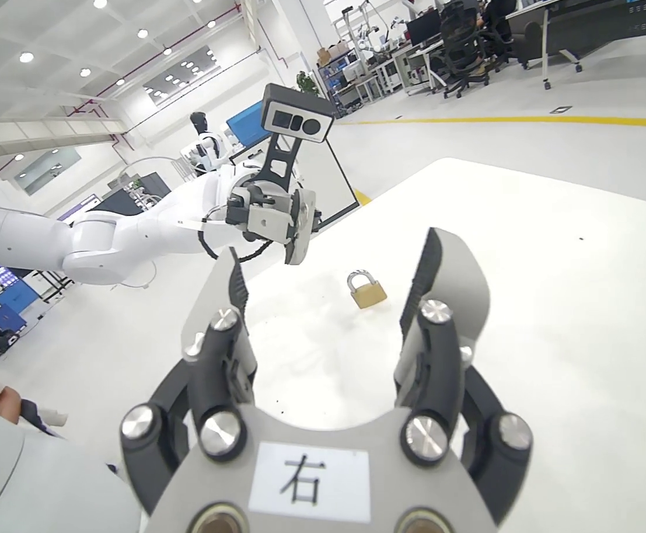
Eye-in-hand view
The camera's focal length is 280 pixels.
Prompt: What's the distance from my viewpoint to the spot at pixel (558, 279) (centimetres)? Leave out the unit.
Response: 29.4

Prompt: Is the spot at pixel (530, 507) nearer to the camera than the spot at pixel (590, 112), or the other way round?
Response: spot at pixel (530, 507)

Prompt: What depth would a depth sensor at the camera report for the spot at pixel (496, 44) (centimetres)? Leave out the unit.
Response: 296.4

